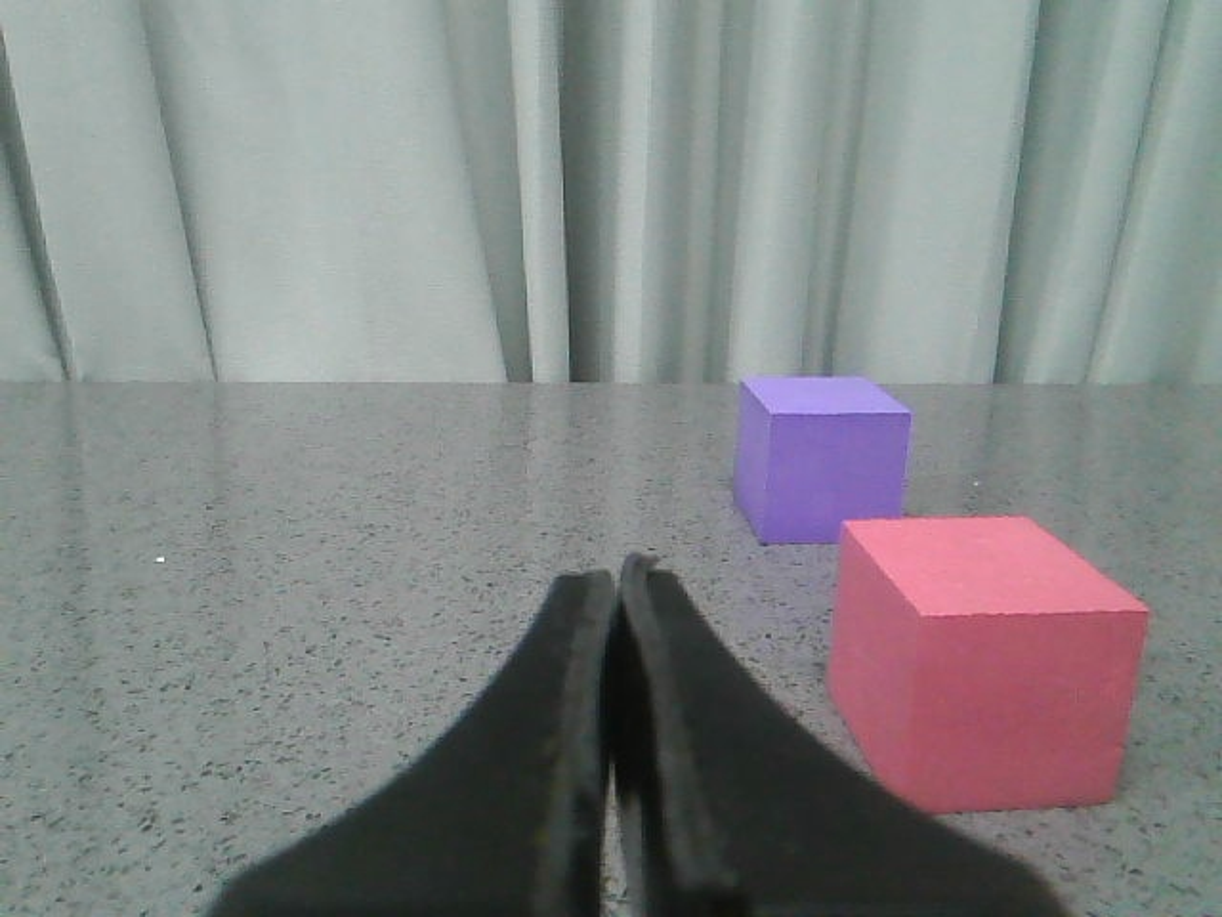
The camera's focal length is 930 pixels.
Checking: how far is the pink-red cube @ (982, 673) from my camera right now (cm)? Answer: Estimated at 23.7 cm.
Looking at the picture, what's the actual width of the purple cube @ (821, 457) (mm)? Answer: 80 mm
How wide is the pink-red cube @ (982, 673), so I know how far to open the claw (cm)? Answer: Around 8.6 cm across.
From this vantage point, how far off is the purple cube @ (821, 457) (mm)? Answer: 398 mm, roughly.
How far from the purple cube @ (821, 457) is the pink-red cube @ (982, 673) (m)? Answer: The distance is about 0.168 m.
